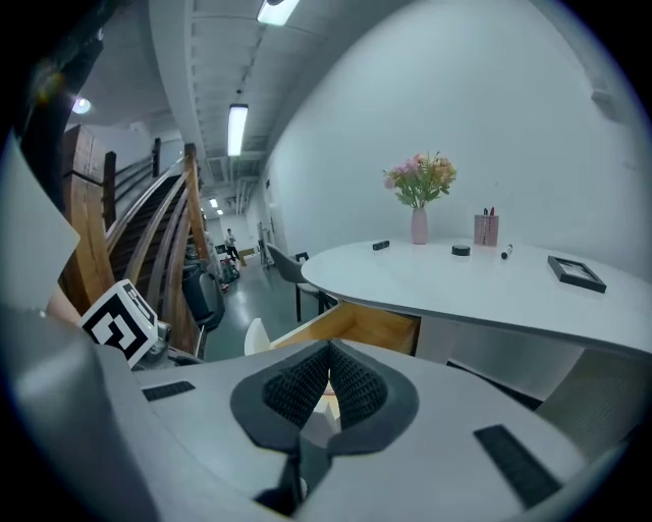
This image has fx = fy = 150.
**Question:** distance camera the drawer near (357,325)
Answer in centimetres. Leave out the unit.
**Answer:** 49.3

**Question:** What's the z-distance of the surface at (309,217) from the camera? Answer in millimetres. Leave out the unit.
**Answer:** 1721

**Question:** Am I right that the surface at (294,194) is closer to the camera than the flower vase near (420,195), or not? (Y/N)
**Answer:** N

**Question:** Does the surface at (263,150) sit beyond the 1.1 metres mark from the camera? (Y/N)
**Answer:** Y

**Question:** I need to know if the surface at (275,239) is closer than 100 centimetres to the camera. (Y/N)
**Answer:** N

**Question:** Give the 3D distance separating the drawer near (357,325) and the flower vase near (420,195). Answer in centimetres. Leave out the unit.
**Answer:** 50.5

